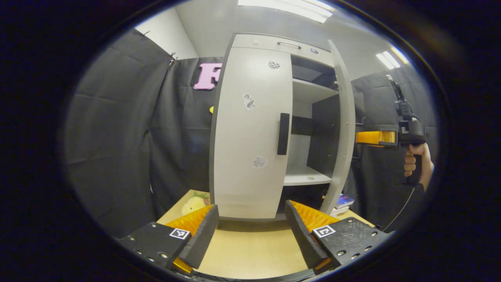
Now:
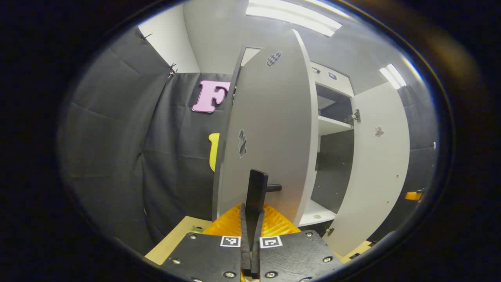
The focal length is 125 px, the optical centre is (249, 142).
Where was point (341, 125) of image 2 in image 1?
[326, 90]
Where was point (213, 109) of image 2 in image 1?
[212, 86]
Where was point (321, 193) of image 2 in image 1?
[315, 158]
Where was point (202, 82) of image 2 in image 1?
[201, 65]
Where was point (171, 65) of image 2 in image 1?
[171, 54]
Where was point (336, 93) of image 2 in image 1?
[320, 65]
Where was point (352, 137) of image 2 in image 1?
[338, 101]
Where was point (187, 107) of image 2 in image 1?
[189, 86]
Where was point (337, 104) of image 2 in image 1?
[324, 75]
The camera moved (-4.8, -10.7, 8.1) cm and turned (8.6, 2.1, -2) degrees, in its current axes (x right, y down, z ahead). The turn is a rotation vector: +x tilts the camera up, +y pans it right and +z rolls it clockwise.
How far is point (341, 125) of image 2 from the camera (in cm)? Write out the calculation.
Same point in image 1: (326, 90)
Lens distortion: too large to triangulate
Estimated depth ≈ 40.6 cm
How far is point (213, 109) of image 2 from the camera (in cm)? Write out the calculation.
Same point in image 1: (212, 86)
Lens distortion: too large to triangulate
Estimated depth ≈ 84.7 cm
